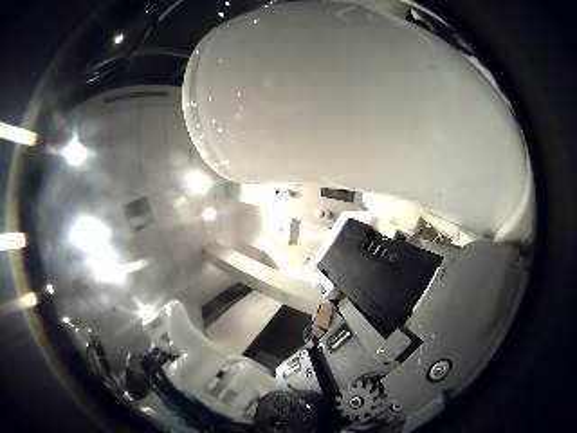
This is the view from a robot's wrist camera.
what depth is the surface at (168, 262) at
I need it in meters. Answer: about 2.4 meters
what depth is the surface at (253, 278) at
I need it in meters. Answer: about 2.8 meters
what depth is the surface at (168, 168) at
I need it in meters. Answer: about 2.2 meters
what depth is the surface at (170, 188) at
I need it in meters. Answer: about 2.3 meters
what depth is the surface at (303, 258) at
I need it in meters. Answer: about 3.4 meters
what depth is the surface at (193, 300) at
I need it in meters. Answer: about 3.1 meters
